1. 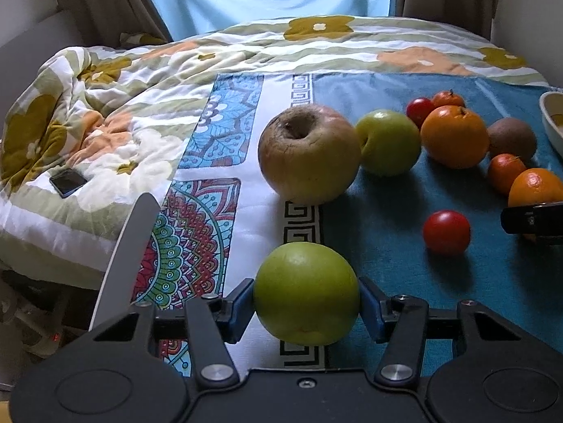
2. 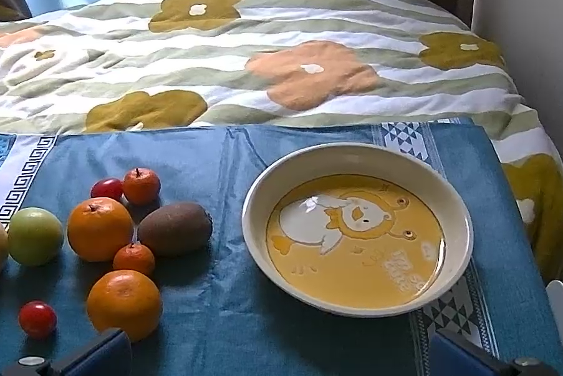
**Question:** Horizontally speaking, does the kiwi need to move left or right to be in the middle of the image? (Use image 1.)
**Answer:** Left

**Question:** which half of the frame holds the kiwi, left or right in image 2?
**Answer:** Left

